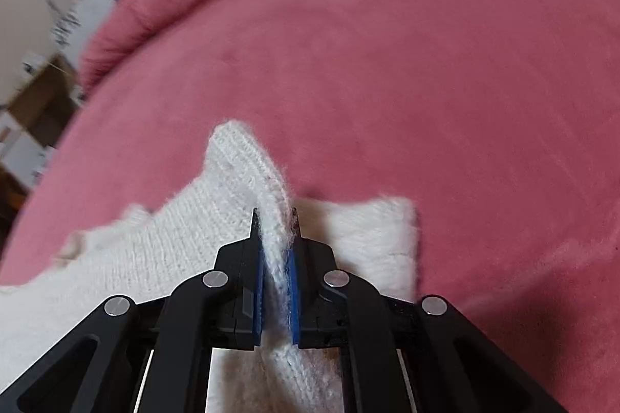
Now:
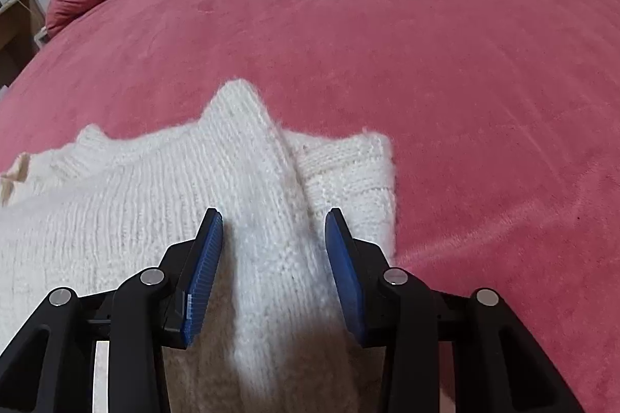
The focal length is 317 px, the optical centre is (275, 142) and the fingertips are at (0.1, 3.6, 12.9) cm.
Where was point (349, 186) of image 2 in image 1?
[367, 250]
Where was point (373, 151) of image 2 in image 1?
[392, 216]
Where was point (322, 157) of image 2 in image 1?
[340, 221]
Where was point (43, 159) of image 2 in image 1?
[96, 238]
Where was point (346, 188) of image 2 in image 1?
[365, 252]
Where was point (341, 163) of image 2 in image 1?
[360, 228]
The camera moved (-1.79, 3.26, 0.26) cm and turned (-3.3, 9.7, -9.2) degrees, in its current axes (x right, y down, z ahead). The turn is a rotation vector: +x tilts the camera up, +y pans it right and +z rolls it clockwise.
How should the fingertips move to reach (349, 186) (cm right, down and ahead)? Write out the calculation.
In image 1: (367, 250)
Lens distortion: too large to triangulate
Estimated depth ≈ 13.5 cm
Right of the camera = (x − centre x) × depth ÷ focal length = (349 − 275) × 13.5 ÷ 317 = 3.2 cm
Down from the camera = (y − centre y) × depth ÷ focal length = (186 − 142) × 13.5 ÷ 317 = 1.9 cm
From the fingertips = (right, down, depth) − fingertips = (3.2, 1.9, 13.5) − (0.1, 3.6, 12.9) = (3.1, -1.7, 0.6) cm
Between the fingers? maybe
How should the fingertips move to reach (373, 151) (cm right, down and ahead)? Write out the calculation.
In image 1: (392, 216)
Lens distortion: too large to triangulate
Estimated depth ≈ 14.4 cm
Right of the camera = (x − centre x) × depth ÷ focal length = (373 − 275) × 14.4 ÷ 317 = 4.5 cm
Down from the camera = (y − centre y) × depth ÷ focal length = (151 − 142) × 14.4 ÷ 317 = 0.4 cm
From the fingertips = (right, down, depth) − fingertips = (4.5, 0.4, 14.4) − (0.1, 3.6, 12.9) = (4.4, -3.2, 1.5) cm
Between the fingers? no
